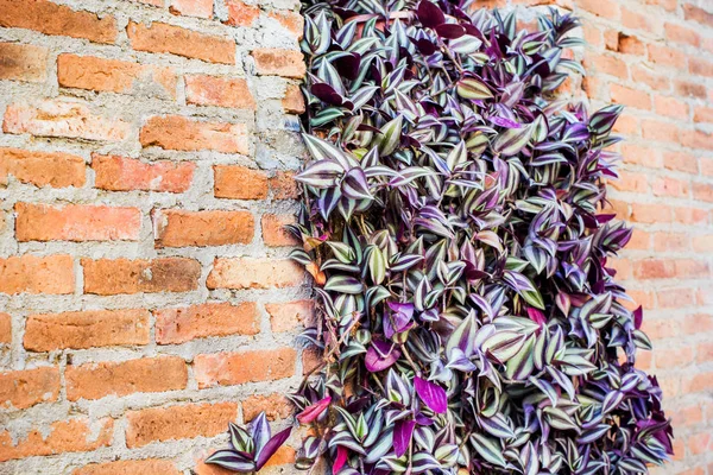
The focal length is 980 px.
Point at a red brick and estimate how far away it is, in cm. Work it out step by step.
Position in the image: (86, 329)
Opposite edges: (25, 334), (149, 325)
Apparent size = √((149 − 25)² + (334 − 325)²) = 124 px
Real size ≈ 17.3 cm
Depth = focal length × real size / apparent size = 980 × 17.3 / 124 = 136.7 cm
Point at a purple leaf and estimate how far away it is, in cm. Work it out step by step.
Position in the image: (272, 447)
Opposite edges: (256, 466), (289, 428)
Apparent size = √((289 − 256)² + (466 − 428)²) = 50 px
Real size ≈ 7.5 cm
Depth = focal length × real size / apparent size = 980 × 7.5 / 50 = 147.0 cm
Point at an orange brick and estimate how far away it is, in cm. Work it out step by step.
Position in the image: (76, 222)
Opposite edges: (16, 222), (140, 223)
Apparent size = √((140 − 16)² + (223 − 222)²) = 124 px
Real size ≈ 17.5 cm
Depth = focal length × real size / apparent size = 980 × 17.5 / 124 = 138.3 cm
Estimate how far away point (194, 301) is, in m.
1.441
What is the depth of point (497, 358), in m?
1.546
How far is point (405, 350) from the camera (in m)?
1.542
